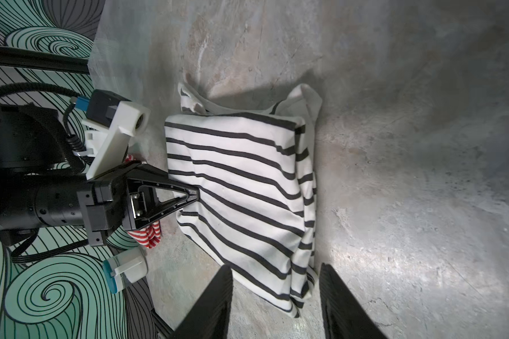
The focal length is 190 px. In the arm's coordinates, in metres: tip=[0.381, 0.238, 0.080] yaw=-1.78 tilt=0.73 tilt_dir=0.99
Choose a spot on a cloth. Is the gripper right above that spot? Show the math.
Cloth: at (243, 154)
Spot straight below the gripper: (333, 216)
Offset right in the image ≈ -0.077 m
Offset up in the image ≈ 0.041 m
Image right, in the arm's axes = (cos(yaw), sin(yaw)) = (cos(-1.78), sin(-1.78)) = (-0.208, -0.978)
Image up, in the arm's axes = (-sin(yaw), cos(yaw)) = (0.978, -0.208)
Move = offset right * image right + offset up * image up = -0.077 * (-0.208, -0.978) + 0.041 * (0.978, -0.208) = (0.056, 0.067) m
Goal = tip + move = (0.381, 0.238) + (0.056, 0.067) = (0.437, 0.305) m
Length of the move = sqrt(0.056^2 + 0.067^2) = 0.087 m
Lined up (within 0.02 m)? 0.087 >= 0.02, so no
